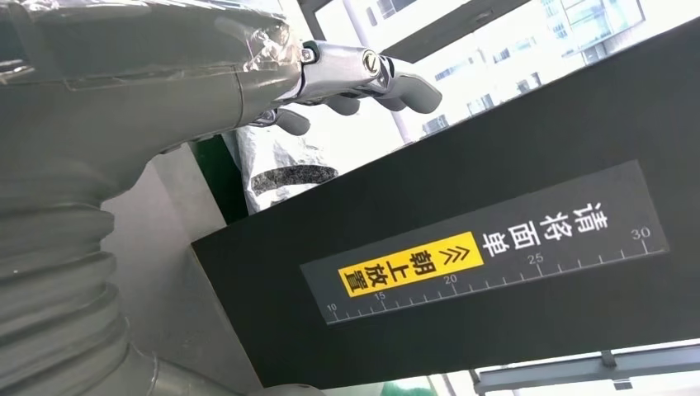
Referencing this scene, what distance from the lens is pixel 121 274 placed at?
8.99 inches
